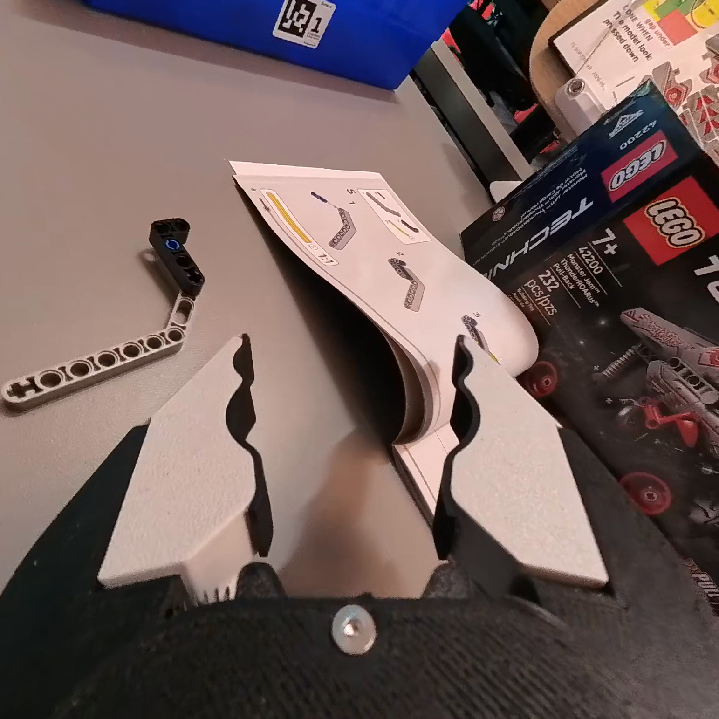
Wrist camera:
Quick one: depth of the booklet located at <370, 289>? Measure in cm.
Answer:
18.5 cm.
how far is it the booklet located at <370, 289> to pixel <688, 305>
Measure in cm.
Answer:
16.2 cm.
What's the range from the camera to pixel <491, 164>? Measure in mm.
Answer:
438 mm.
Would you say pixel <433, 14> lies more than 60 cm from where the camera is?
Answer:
No.
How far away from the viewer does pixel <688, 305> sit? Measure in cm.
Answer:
19.5 cm.
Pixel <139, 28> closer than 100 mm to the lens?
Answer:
No.
